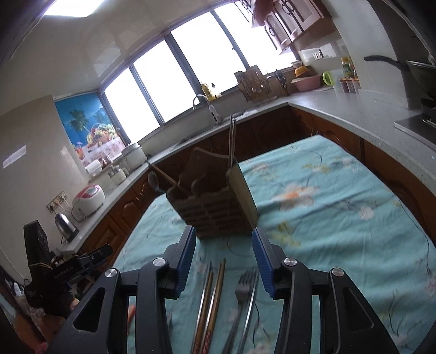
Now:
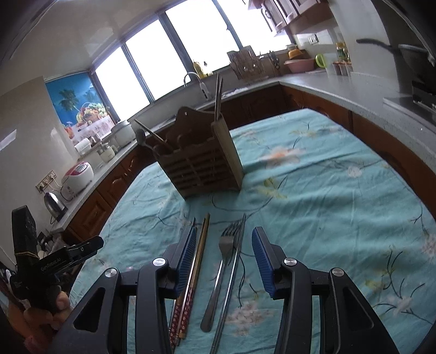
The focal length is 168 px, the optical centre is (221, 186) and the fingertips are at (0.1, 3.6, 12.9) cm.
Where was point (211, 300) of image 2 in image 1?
[227, 341]
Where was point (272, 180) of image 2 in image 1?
[286, 225]
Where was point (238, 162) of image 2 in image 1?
[253, 204]
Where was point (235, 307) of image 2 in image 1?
[249, 348]
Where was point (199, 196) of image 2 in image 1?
[214, 239]
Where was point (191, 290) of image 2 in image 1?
[209, 332]
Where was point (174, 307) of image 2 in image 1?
[193, 345]
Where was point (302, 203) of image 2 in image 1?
[315, 251]
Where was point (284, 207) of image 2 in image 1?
[297, 255]
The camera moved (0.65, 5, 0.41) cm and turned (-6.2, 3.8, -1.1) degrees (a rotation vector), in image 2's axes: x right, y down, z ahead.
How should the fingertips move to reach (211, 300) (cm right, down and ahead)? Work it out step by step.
Match in image 1: (227, 341)
Lens distortion: too large to triangulate
Estimated depth ≈ 16.4 cm
Right of the camera ≈ -1.2 cm
Down from the camera ≈ 13.5 cm
From the fingertips = (right, down, depth) - fingertips = (-1.2, 13.5, 16.4) - (0.1, 3.6, 12.9) = (-1.3, 9.9, 3.5) cm
Would closing now pinch that exact spot? no
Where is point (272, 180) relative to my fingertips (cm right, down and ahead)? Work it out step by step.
Match in image 1: (286, 225)
Lens distortion: too large to triangulate
Estimated depth ≈ 28.5 cm
Right of the camera ≈ 9.0 cm
Down from the camera ≈ -1.0 cm
From the fingertips = (right, down, depth) - fingertips = (9.0, -1.0, 28.5) - (0.1, 3.6, 12.9) = (8.9, -4.6, 15.6) cm
Would closing now pinch that exact spot? no
